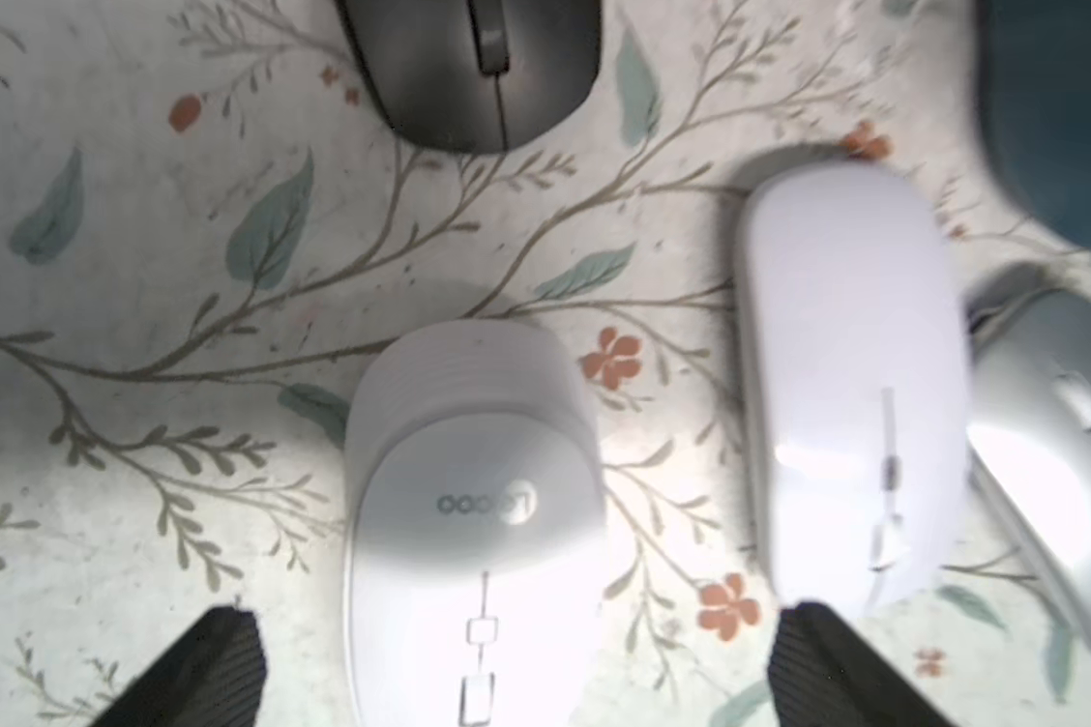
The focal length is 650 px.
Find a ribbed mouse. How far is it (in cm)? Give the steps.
Location: (477, 544)
Endpoints: (346, 545), (610, 547)
Size in the image = √((610 - 346)² + (547 - 545)²) = 264 px
Real size ≈ 5.5 cm
Distance = focal length · real size / size in the image = 650 · 5.5 / 264 = 13.5 cm
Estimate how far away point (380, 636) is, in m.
0.131
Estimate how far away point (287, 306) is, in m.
0.151
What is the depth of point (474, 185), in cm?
15.7
